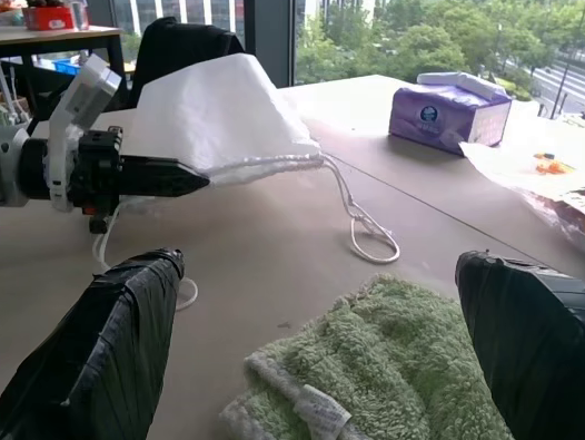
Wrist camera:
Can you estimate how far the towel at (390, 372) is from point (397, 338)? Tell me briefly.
Straight-line distance, point (397, 338) to the towel at (390, 372): 3cm.

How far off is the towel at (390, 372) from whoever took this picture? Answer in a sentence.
Seen from the camera, the towel at (390, 372) lies at a depth of 20cm.

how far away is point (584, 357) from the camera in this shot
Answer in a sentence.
The range from the camera to point (584, 357) is 6cm.

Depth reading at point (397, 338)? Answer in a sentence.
The depth of point (397, 338) is 22cm.

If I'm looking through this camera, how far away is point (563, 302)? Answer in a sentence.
Along the camera's viewing axis, point (563, 302) is 7cm out.

